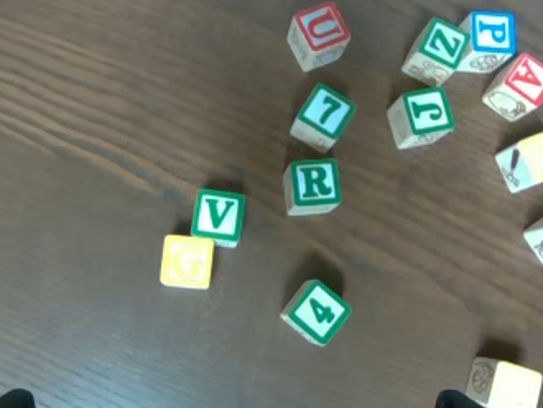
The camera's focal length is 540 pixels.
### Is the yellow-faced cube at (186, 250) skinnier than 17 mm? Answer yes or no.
no

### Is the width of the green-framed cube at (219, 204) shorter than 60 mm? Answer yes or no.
yes

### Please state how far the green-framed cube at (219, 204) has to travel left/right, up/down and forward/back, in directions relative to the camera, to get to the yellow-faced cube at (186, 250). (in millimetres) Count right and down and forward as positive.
[-20, 28, -5]

